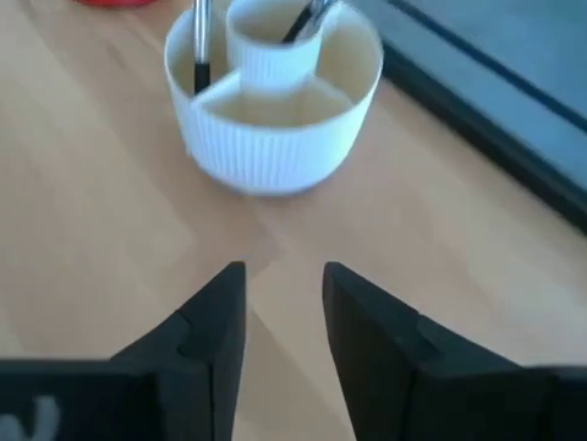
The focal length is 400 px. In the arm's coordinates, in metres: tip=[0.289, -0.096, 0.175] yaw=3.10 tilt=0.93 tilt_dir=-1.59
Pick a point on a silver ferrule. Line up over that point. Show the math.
Silver ferrule: at (199, 36)
Going straight down, the gripper lands at: (278, 399)
Gap right in the image ≈ -0.055 m
Gap up in the image ≈ 0.234 m
Image right, in the arm's axes = (cos(yaw), sin(yaw)) = (cos(3.10), sin(3.10)) = (-0.999, 0.042)
Image up, in the arm's axes = (-sin(yaw), cos(yaw)) = (-0.042, -0.999)
Move = gap right × image right + gap up × image up = -0.055 × (-0.999, 0.042) + 0.234 × (-0.042, -0.999) = (0.045, -0.236) m
Target = tip + move = (0.289, -0.096) + (0.045, -0.236) = (0.334, -0.332) m
Distance to move = √(0.045² + (-0.236)²) = 0.240 m
Lined up before moving (within 0.02 m)? 0.240 ≥ 0.02, so no
